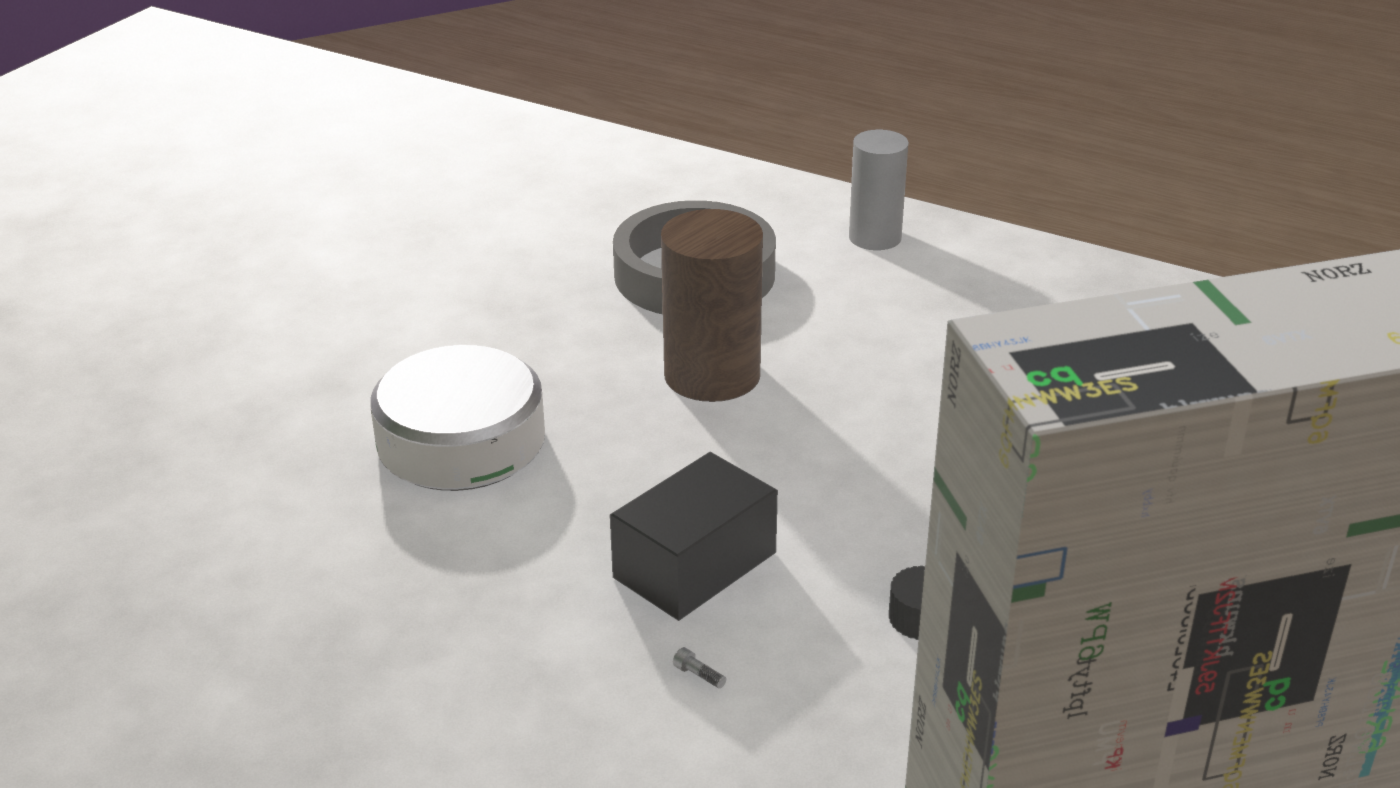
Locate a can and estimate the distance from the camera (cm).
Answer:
[458, 417], 82.3 cm

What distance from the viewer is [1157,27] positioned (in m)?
3.312

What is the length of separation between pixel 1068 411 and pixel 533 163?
761 millimetres

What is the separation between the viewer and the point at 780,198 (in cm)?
107.7

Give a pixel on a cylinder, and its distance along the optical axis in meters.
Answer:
(878,189), 0.999 meters

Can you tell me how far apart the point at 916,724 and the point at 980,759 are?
0.169 feet

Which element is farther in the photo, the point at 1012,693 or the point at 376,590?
the point at 376,590

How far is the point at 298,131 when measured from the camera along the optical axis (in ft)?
3.806

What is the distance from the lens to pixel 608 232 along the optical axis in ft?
3.421

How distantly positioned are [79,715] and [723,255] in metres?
0.365

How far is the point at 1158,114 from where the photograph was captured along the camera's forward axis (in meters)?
2.995

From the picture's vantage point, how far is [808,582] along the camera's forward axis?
77.6cm

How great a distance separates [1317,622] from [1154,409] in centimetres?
10.2

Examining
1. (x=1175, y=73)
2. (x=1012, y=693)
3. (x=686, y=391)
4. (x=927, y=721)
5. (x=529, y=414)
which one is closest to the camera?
(x=1012, y=693)

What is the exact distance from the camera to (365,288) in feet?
3.249

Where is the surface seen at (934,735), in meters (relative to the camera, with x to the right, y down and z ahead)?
(0.069, 0.100, 0.498)

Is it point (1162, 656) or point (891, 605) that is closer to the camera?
point (1162, 656)

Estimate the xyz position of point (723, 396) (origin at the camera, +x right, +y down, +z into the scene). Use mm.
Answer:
(12, 1, 893)

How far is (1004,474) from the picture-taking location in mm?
414
